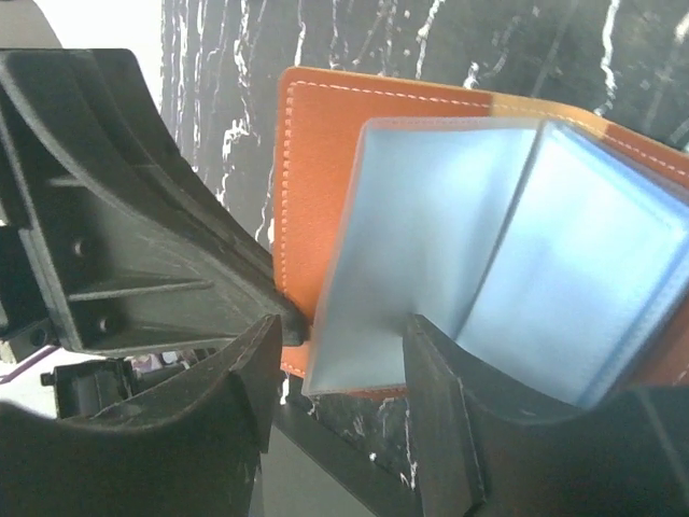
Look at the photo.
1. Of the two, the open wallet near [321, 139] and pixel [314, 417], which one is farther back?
pixel [314, 417]
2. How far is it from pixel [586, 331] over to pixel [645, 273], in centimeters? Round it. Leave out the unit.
2
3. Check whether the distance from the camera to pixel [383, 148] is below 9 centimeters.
Nope.
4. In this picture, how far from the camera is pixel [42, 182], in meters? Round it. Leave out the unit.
0.15
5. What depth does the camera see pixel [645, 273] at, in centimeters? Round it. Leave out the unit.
10
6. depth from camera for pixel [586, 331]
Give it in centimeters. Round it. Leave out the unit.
11
